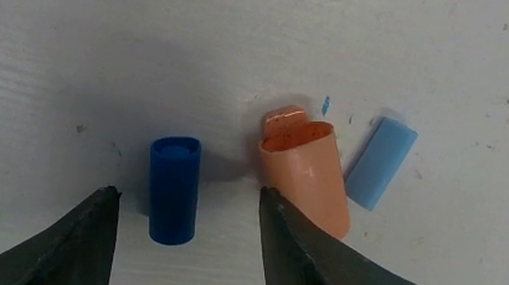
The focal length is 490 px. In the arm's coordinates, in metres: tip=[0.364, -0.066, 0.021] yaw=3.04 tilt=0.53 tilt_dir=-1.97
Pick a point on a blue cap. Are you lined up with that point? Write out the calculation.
Blue cap: pixel (175, 155)
Spot straight below the gripper: (191, 195)
Offset right in the image ≈ -0.005 m
Offset up in the image ≈ 0.015 m
Image right, in the arm's axes = (cos(yaw), sin(yaw)) = (cos(3.04), sin(3.04)) = (-0.995, 0.101)
Image up, in the arm's axes = (-sin(yaw), cos(yaw)) = (-0.101, -0.995)
Move = offset right * image right + offset up * image up = -0.005 * (-0.995, 0.101) + 0.015 * (-0.101, -0.995) = (0.003, -0.015) m
Goal = tip + move = (0.364, -0.066) + (0.003, -0.015) = (0.367, -0.081) m
Length of the move = sqrt(0.003^2 + (-0.015)^2) = 0.015 m
Lined up (within 0.02 m)? 0.015 < 0.02, so yes
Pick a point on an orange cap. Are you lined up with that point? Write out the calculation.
Orange cap: pixel (299, 154)
Spot straight below the gripper: (191, 195)
Offset right in the image ≈ 0.031 m
Offset up in the image ≈ 0.015 m
Image right, in the arm's axes = (cos(yaw), sin(yaw)) = (cos(3.04), sin(3.04)) = (-0.995, 0.101)
Image up, in the arm's axes = (-sin(yaw), cos(yaw)) = (-0.101, -0.995)
Move = offset right * image right + offset up * image up = 0.031 * (-0.995, 0.101) + 0.015 * (-0.101, -0.995) = (-0.032, -0.012) m
Goal = tip + move = (0.364, -0.066) + (-0.032, -0.012) = (0.332, -0.078) m
Length of the move = sqrt((-0.032)^2 + (-0.012)^2) = 0.034 m
Lined up (within 0.02 m)? 0.034 >= 0.02, so no
